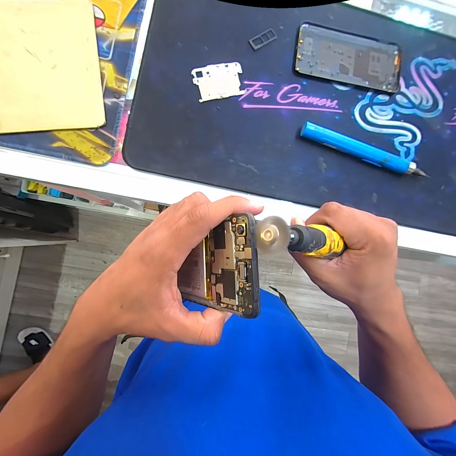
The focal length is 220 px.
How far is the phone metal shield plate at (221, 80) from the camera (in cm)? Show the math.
Endpoints: (192, 81), (242, 72)
Actual span: about 6.7 cm
Span in pixels = sqrt((242 - 192)^2 + (81 - 72)^2) = 51 px
Depth = focal length * actual span / span in pixels = 220 * 6.7 / 51 = 28.9 cm
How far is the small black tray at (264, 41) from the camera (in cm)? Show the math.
Endpoints: (250, 46), (275, 32)
Actual span: about 3.8 cm
Span in pixels = sqrt((275 - 250)^2 + (46 - 32)^2) = 29 px
Depth = focal length * actual span / span in pixels = 220 * 3.8 / 29 = 28.8 cm
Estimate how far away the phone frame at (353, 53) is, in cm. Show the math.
Endpoints: (296, 46), (400, 69)
Actual span: about 15.1 cm
Span in pixels = sqrt((400 - 296)^2 + (69 - 46)^2) = 107 px
Depth = focal length * actual span / span in pixels = 220 * 15.1 / 107 = 31.0 cm
